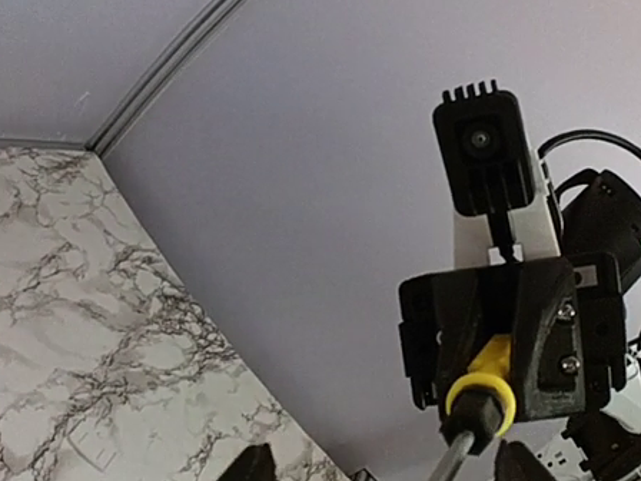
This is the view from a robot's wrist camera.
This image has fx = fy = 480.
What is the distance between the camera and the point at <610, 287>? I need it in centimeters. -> 18.4
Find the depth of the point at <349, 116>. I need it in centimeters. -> 69.6
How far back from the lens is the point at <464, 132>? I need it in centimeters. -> 18.9
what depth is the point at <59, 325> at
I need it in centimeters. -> 49.5
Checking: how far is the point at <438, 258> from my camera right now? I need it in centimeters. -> 68.0
